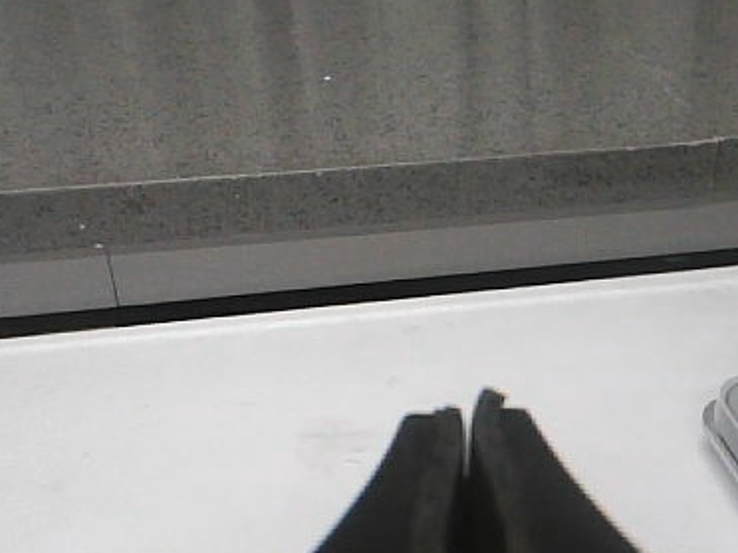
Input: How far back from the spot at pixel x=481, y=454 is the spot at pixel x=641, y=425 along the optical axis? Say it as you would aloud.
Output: forty centimetres
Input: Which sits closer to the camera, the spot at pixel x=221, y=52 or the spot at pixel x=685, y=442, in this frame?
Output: the spot at pixel x=685, y=442
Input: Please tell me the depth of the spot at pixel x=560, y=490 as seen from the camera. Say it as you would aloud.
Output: ten centimetres
